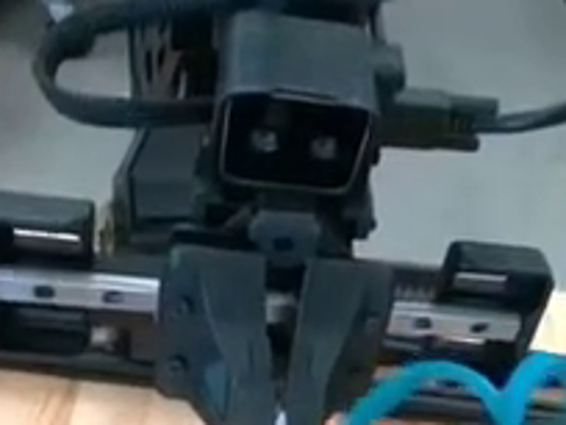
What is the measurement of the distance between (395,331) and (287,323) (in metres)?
0.040

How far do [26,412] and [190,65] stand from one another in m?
0.307

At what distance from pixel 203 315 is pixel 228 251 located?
28 millimetres

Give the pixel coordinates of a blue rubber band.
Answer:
[420,373]

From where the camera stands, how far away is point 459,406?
632 mm

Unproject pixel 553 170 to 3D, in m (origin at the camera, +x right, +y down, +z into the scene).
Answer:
(0.785, -0.121, 2.544)

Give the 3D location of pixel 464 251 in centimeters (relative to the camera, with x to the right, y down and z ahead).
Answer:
(6.1, 1.3, 29.3)

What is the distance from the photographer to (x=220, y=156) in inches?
11.42

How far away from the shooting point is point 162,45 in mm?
388

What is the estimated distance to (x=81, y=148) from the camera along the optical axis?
2.151 meters

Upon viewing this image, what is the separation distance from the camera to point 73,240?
0.282 metres

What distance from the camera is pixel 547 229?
2256 mm

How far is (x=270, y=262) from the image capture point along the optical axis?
11.23 inches

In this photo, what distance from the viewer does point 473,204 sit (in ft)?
7.579
